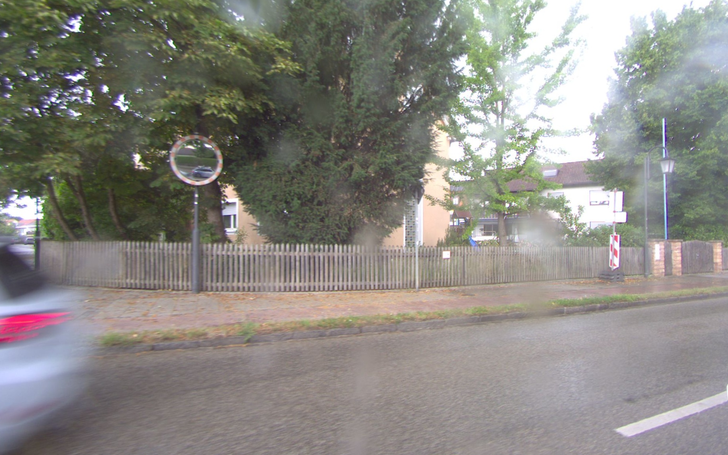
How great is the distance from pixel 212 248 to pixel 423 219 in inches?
539

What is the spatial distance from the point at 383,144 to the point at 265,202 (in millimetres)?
2803

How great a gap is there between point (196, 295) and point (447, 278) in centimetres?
587

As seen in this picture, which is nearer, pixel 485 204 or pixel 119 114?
pixel 119 114

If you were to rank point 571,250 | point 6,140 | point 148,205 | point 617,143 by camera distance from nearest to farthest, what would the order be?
point 6,140
point 148,205
point 571,250
point 617,143

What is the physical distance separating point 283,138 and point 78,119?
3715 millimetres

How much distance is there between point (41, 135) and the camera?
695 centimetres

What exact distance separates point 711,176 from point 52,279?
77.9ft

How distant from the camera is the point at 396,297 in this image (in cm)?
801

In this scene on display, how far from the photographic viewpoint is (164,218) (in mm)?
11889

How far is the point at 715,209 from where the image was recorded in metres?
17.8

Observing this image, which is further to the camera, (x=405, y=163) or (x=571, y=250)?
(x=571, y=250)

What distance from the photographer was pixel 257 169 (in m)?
8.30

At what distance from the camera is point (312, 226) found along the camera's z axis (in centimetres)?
858

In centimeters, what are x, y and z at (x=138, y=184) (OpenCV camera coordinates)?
(-555, -100, 962)

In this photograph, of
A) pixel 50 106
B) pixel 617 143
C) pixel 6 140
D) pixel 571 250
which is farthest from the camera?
pixel 617 143

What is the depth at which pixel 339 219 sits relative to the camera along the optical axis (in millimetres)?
8886

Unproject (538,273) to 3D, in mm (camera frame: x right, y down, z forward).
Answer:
(5281, 1345, 11593)

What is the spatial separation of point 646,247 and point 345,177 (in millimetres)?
13104

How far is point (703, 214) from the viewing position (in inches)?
661

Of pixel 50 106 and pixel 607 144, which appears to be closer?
pixel 50 106

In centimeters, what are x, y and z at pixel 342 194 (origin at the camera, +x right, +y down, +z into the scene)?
(-49, -73, 888)

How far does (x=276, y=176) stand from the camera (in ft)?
27.2
